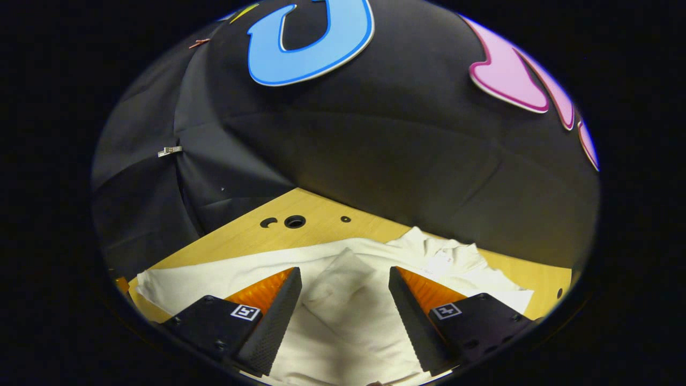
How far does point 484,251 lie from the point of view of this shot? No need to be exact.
~28 cm

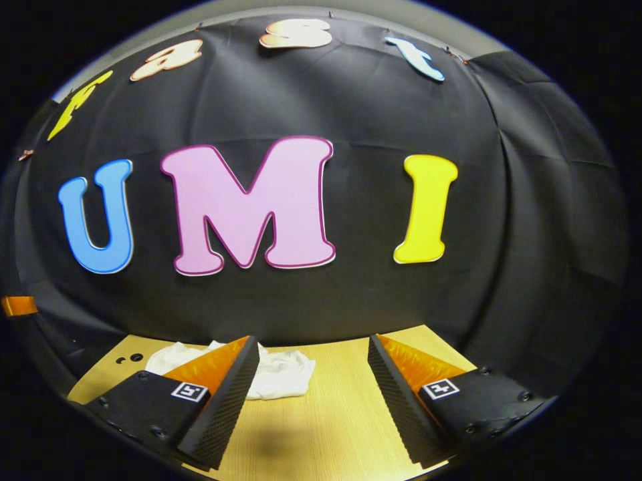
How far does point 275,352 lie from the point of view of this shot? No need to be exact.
~55 cm

